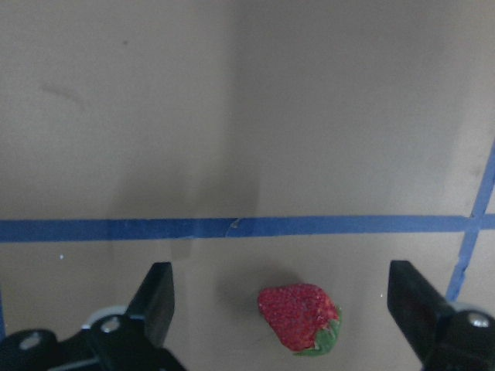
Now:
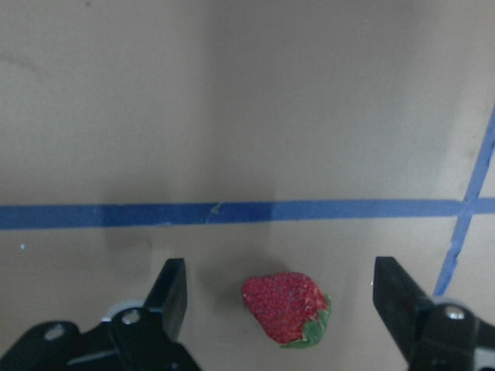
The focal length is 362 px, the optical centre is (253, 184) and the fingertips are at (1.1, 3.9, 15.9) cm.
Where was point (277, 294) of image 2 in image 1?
[291, 304]
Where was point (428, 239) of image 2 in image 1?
[436, 253]
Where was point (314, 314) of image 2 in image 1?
[326, 324]
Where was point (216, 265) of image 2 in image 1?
[234, 275]
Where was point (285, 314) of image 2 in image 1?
[298, 323]
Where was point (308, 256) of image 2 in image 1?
[321, 269]
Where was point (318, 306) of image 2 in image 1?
[329, 316]
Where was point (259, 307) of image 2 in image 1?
[274, 316]
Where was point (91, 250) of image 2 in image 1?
[120, 260]
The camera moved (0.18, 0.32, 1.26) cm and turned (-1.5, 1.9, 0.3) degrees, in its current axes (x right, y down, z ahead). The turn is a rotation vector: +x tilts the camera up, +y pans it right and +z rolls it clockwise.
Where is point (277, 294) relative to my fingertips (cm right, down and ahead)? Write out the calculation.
Same point in image 1: (291, 304)
Lens distortion: small
Without the rotation = (291, 304) rotated by (1.5, -1.9, -0.3) degrees = (279, 293)
Parallax in x = 279 - 277 = 2 px, too small to triangulate
Depth by eye: about 15.7 cm
Right of the camera = (x - centre x) * depth / focal length = (277 - 253) * 15.7 / 362 = 1.0 cm
Down from the camera = (y - centre y) * depth / focal length = (294 - 184) * 15.7 / 362 = 4.8 cm
From the fingertips = (right, down, depth) - fingertips = (1.0, 4.8, 15.7) - (1.1, 3.9, 15.9) = (-0.1, 0.9, -0.2) cm
Between the fingers? yes
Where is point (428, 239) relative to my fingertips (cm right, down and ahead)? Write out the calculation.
Same point in image 1: (436, 253)
Lens distortion: small
Without the rotation = (436, 253) rotated by (1.5, -1.9, -0.3) degrees = (421, 241)
Parallax in x = 421 - 428 = -7 px, too small to triangulate
Depth by eye: about 19.5 cm
Right of the camera = (x - centre x) * depth / focal length = (428 - 253) * 19.5 / 362 = 9.4 cm
Down from the camera = (y - centre y) * depth / focal length = (239 - 184) * 19.5 / 362 = 3.0 cm
From the fingertips = (right, down, depth) - fingertips = (9.4, 3.0, 19.5) - (1.1, 3.9, 15.9) = (8.3, -0.9, 3.6) cm
Between the fingers? no
